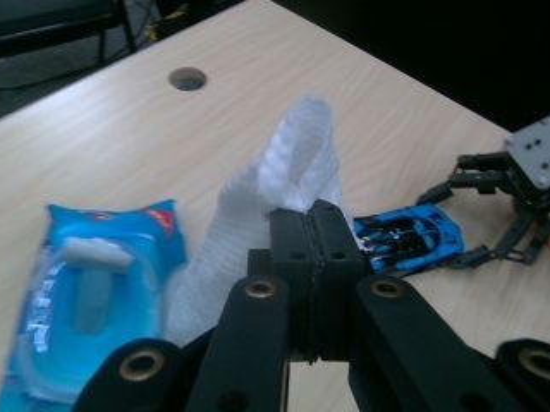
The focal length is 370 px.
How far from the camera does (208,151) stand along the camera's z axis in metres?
0.422

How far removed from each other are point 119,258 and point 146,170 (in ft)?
0.639

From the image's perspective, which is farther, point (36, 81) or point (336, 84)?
point (36, 81)

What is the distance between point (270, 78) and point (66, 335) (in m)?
0.404

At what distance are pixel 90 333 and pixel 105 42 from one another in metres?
1.450

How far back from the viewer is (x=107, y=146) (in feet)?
1.324

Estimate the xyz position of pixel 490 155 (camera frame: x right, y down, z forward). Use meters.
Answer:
(0.217, -0.051, 0.379)

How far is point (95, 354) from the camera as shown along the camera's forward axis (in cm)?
22.5

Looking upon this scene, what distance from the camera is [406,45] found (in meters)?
0.739

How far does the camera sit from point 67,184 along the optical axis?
0.370 meters

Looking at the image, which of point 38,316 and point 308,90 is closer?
point 38,316

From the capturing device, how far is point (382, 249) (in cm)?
35.1

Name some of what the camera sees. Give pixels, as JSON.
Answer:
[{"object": "wipe", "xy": [293, 158]}]

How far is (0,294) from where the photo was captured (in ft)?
0.990

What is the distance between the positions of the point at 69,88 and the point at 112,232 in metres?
0.275

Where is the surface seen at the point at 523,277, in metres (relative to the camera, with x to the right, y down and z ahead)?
(0.259, 0.075, 0.392)

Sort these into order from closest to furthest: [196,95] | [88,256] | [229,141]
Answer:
[88,256] → [229,141] → [196,95]

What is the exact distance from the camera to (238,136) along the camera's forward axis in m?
0.442
